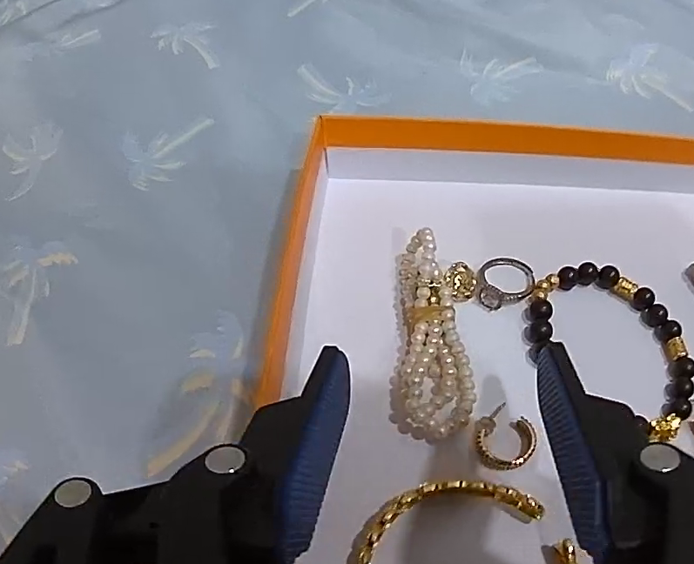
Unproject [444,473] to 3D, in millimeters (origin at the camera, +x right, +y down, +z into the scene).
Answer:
(26, 55, 143)

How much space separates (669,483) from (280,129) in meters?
0.216

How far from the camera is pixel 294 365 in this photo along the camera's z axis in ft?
0.524

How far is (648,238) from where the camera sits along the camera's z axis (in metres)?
0.191

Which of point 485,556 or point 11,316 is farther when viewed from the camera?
point 11,316

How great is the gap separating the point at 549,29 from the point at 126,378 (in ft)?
0.899

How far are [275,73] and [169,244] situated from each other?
116mm

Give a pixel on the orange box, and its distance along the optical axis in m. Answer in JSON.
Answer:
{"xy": [531, 138], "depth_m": 0.195}

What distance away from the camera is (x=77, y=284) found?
0.191 m

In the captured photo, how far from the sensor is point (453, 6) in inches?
10.80

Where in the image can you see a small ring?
(507,281)

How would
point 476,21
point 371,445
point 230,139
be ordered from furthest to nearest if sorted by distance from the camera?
point 476,21, point 230,139, point 371,445

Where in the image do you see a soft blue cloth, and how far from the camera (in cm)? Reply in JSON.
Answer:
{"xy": [93, 174], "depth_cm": 22.4}

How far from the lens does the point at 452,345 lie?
0.161 m

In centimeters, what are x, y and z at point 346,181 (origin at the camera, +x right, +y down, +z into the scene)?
(-0.1, -4.1, 21.6)

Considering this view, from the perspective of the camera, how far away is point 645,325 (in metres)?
0.168

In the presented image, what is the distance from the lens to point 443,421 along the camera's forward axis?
0.495 ft

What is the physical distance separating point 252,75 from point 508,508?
231mm

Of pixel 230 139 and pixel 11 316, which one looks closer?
pixel 11 316

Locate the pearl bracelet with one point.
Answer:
[433, 352]

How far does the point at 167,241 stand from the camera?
20.2cm
